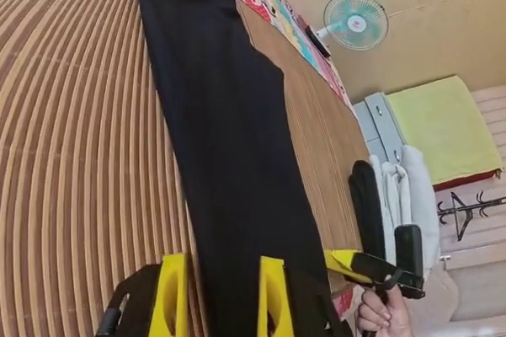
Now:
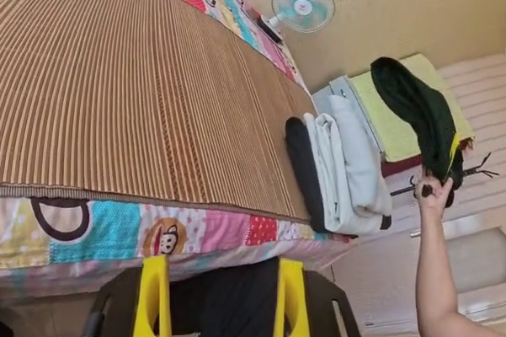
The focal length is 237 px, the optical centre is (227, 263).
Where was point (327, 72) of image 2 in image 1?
[364, 87]
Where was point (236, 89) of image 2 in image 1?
[315, 129]
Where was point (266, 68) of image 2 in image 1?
[325, 91]
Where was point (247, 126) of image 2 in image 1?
[330, 178]
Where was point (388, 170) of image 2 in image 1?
hidden
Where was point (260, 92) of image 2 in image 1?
[329, 126]
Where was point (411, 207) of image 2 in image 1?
hidden
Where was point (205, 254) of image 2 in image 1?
out of view
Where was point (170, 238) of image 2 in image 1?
out of view
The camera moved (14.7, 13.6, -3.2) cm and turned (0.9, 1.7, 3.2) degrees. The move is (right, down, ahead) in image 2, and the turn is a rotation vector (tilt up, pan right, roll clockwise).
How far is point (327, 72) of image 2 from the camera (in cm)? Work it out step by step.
Same point in image 1: (364, 87)
Lens distortion: too large to triangulate
Depth ≈ 155.5 cm
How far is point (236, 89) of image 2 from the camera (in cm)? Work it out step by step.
Same point in image 1: (315, 129)
Lens distortion: too large to triangulate
Depth ≈ 51.4 cm
